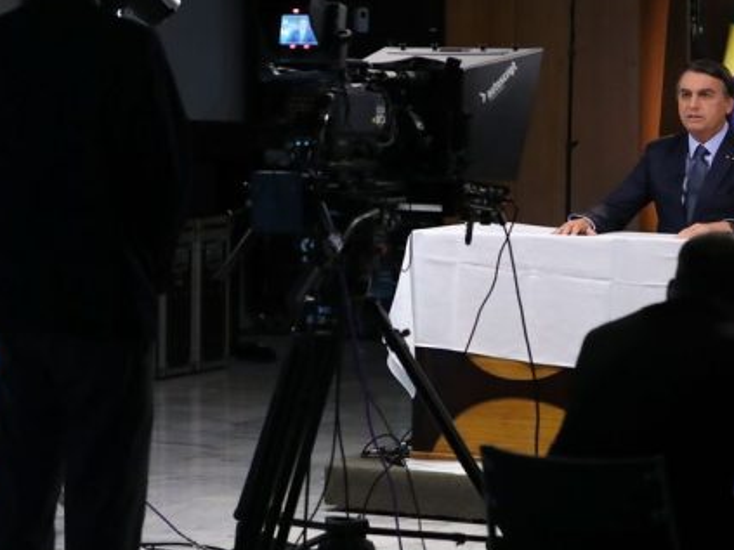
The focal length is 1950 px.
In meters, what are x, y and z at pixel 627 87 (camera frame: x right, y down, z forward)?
(1.21, -0.87, 9.01)

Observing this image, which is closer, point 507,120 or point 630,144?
point 507,120

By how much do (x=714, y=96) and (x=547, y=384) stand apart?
3.52 feet

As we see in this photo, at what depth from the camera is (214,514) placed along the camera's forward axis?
6.48 metres

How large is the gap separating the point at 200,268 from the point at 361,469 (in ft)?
11.7

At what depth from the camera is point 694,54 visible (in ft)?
33.4

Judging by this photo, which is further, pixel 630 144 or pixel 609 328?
pixel 630 144

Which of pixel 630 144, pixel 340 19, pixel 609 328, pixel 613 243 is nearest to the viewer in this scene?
pixel 609 328

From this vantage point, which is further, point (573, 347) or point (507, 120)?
point (573, 347)

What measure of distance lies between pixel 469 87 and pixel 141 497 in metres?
1.37

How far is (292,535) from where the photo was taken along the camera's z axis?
6037 millimetres

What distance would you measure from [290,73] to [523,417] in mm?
2105

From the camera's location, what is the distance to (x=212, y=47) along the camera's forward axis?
37.8ft

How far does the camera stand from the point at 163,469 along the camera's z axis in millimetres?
7306

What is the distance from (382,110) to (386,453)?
6.58 feet

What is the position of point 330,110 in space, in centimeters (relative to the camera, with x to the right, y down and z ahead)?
(-8, -38, 453)

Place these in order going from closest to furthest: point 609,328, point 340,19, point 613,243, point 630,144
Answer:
1. point 609,328
2. point 340,19
3. point 613,243
4. point 630,144

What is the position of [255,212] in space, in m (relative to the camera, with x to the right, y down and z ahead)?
(-0.26, -0.14, 4.51)

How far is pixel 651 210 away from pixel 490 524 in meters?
5.84

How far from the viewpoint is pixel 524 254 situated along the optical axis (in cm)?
601

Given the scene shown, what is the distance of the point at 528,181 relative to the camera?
9.13 meters

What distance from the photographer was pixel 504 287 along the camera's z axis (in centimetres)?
607

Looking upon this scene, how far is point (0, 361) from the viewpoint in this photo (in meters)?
4.00
